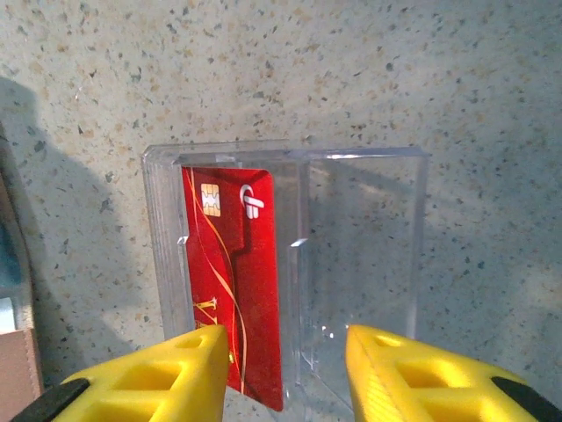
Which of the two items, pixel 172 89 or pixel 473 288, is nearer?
pixel 172 89

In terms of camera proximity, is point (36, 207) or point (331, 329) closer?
point (36, 207)

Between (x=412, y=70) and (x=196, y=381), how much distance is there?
0.473ft

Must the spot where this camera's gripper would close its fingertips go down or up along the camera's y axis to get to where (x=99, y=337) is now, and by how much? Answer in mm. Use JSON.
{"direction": "down", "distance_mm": 19}

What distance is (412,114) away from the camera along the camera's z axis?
5.97 inches

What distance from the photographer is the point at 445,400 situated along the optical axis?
2.24 inches

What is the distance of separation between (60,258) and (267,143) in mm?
97

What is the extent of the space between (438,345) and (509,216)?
7.7 cm

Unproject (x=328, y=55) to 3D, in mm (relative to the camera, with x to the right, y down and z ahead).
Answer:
(19, -65, 140)

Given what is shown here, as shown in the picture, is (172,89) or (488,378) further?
(172,89)

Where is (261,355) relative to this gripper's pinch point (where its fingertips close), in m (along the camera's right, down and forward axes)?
(-0.009, 0.013, 0.023)

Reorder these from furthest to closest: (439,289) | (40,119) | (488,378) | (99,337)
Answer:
(439,289)
(99,337)
(40,119)
(488,378)

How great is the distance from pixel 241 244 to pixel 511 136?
14.1 cm

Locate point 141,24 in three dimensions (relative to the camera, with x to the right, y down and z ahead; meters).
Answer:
(-0.052, -0.070, 0.126)

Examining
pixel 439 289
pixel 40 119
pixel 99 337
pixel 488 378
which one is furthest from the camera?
pixel 439 289

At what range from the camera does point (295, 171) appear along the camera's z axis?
0.485ft

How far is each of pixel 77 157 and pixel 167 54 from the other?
0.173 ft

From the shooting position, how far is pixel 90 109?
129 millimetres

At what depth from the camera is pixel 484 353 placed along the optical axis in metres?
0.190

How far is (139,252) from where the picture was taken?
14.5 centimetres

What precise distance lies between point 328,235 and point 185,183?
0.070 m

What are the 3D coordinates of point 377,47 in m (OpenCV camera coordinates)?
(0.040, -0.069, 0.143)

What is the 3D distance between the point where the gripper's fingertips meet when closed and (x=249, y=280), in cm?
2.5

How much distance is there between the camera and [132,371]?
69mm

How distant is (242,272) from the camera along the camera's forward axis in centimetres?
11.2

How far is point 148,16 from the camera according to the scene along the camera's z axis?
12.6cm

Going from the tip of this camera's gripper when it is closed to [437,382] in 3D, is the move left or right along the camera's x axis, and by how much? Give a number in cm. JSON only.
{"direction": "right", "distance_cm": 3.1}
